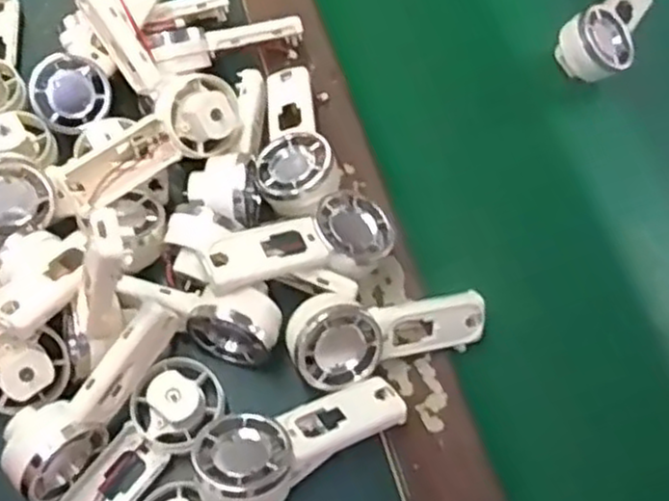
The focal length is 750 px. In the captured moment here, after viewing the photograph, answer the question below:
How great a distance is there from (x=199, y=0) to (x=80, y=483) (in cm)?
25.9

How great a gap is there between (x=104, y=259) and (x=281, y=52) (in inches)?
7.78

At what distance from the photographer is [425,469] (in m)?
0.34

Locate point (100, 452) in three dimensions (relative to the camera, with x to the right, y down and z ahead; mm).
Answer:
(-101, 87, 320)

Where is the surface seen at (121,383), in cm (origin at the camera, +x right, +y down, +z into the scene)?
(-9.2, 5.8, 32.2)

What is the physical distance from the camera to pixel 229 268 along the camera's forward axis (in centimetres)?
32.1

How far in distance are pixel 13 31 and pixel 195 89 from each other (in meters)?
0.14

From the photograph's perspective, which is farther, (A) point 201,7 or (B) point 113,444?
(A) point 201,7

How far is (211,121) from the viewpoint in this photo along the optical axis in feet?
1.14

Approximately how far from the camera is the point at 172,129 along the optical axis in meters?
0.35

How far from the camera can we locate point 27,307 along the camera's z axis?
303 millimetres

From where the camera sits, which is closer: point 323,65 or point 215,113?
point 215,113

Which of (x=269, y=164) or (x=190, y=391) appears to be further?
(x=269, y=164)

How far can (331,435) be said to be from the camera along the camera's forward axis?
0.31m

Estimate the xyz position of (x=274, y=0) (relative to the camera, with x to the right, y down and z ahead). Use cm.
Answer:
(-3.7, -15.1, 45.2)

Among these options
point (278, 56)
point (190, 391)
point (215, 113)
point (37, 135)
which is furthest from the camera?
point (278, 56)

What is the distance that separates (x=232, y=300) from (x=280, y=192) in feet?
0.20

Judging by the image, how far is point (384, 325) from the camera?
0.34 m

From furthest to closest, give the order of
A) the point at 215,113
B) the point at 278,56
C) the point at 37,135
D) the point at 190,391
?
the point at 278,56, the point at 37,135, the point at 215,113, the point at 190,391

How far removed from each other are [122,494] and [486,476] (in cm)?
15.7

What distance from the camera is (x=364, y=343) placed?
0.33 m

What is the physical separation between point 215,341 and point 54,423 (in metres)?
0.08

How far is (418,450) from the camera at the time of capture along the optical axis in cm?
33.8
